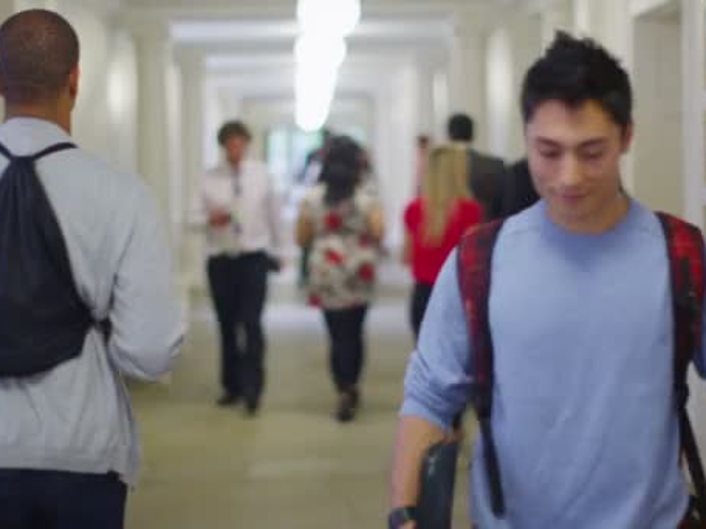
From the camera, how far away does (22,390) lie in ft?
8.56

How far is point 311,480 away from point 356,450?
2.27ft

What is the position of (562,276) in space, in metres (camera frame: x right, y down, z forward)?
(0.30, 0.02, 2.09)

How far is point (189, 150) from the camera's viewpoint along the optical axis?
17.3 meters

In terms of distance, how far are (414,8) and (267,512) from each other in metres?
6.40

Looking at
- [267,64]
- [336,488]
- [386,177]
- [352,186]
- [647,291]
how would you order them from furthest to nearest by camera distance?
[386,177], [267,64], [352,186], [336,488], [647,291]

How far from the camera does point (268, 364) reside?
10528 mm

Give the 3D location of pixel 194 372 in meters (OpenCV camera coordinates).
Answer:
(-1.09, 0.74, 10.10)

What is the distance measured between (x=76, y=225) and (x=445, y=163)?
14.0 ft

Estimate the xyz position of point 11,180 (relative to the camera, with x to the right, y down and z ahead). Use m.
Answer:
(-0.61, -0.15, 2.62)

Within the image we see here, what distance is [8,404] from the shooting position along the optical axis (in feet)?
8.54

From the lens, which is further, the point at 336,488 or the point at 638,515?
the point at 336,488

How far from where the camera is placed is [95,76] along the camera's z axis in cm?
887

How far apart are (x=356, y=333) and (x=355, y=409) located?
1.77 ft

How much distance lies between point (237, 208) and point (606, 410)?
19.8ft

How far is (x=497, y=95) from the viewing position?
36.7 ft

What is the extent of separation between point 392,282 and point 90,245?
15794mm

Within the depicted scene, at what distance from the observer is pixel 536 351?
209cm

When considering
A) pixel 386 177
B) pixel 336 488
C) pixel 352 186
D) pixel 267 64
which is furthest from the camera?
pixel 386 177

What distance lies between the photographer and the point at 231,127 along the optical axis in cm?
808

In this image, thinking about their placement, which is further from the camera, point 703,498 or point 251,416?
point 251,416

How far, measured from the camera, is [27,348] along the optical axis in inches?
102
